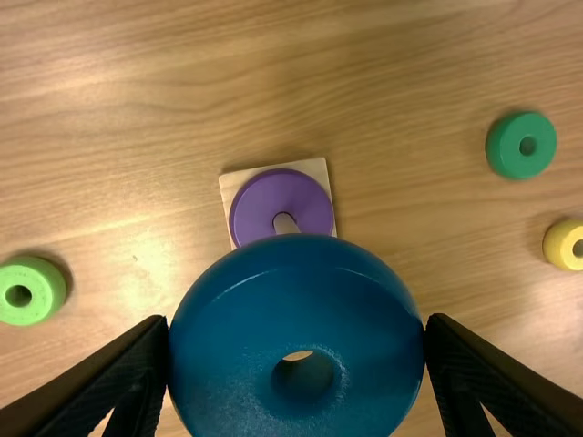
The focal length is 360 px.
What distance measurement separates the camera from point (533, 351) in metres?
0.360

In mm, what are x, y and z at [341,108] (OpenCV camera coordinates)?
(38, -88, 290)

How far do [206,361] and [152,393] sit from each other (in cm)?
1.4

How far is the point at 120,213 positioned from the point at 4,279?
0.304ft

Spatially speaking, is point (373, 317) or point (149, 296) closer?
point (373, 317)

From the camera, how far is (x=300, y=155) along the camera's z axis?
29.2 cm

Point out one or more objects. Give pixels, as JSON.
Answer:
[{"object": "purple ring", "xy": [265, 205]}, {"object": "dark blue ring", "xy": [296, 301]}]

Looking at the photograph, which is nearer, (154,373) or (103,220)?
(154,373)

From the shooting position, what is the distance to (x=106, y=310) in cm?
29.2

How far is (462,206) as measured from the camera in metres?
0.321

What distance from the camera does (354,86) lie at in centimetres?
28.8

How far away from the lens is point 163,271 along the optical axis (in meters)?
0.293

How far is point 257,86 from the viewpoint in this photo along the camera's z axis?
0.278 metres

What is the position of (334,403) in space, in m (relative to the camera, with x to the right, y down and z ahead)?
(0.010, 0.047, 0.089)

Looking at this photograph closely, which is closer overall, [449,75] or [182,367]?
[182,367]

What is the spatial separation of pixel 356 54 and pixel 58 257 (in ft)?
0.941

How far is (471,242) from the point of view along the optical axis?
328 mm

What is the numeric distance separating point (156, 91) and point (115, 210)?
3.86 inches
